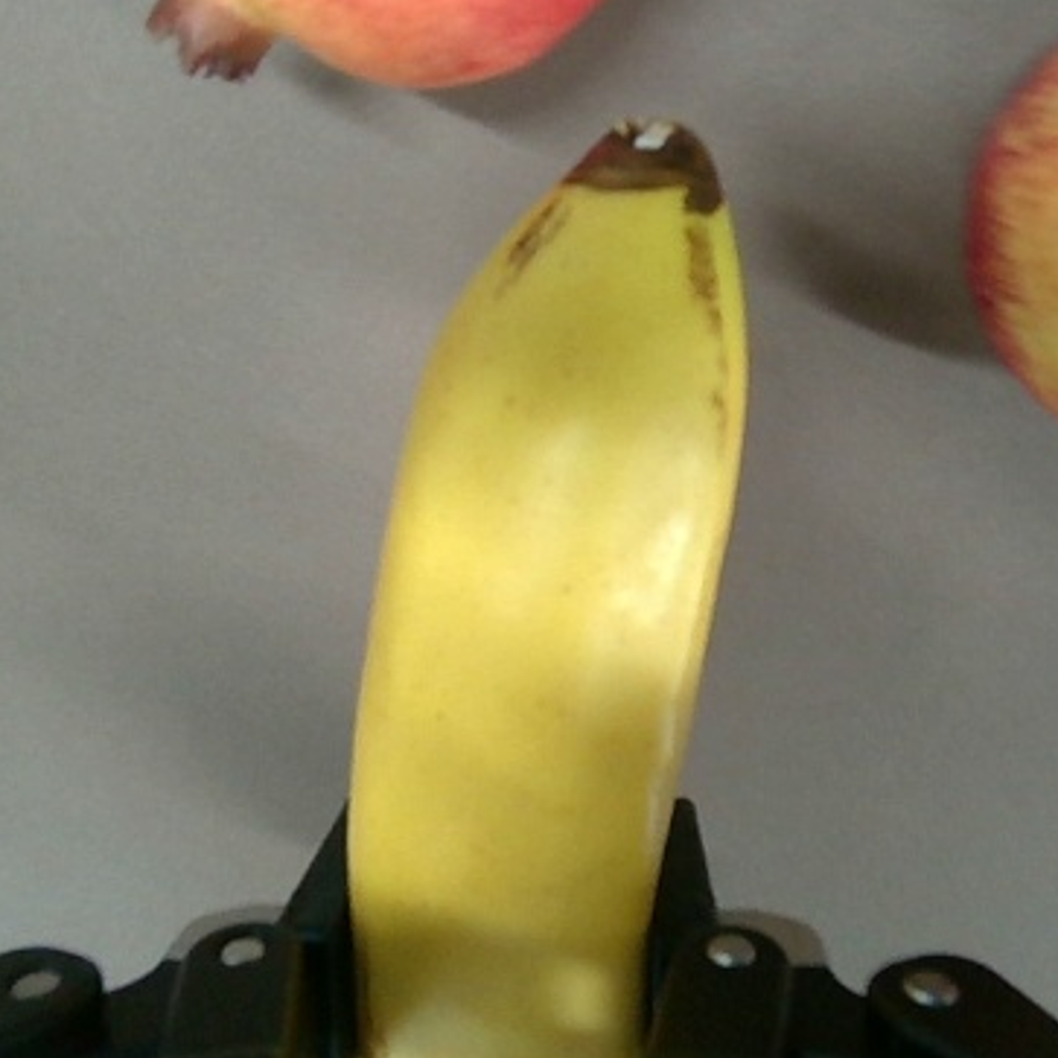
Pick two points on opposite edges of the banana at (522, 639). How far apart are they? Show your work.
Actual span ≈ 3.6 cm
Edge pixels: (371, 613), (698, 670)
Span in the image = sqrt((698 - 371)^2 + (670 - 613)^2) = 332 px
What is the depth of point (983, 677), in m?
0.232
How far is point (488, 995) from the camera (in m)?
0.122
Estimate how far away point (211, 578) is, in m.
0.233
